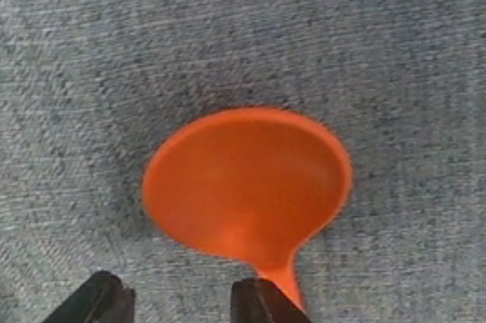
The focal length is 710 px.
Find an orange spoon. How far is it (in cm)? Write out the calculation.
Pixel: (245, 182)
Edge pixels: (168, 139), (326, 224)
Span in the image = √((326 - 168)² + (224 - 139)²) = 179 px
Actual span ≈ 3.9 cm
Distance = focal length × actual span / span in the image = 710 × 3.9 / 179 = 15.5 cm
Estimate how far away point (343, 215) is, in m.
0.157
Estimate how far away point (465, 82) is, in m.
0.140
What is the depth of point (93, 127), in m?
0.147
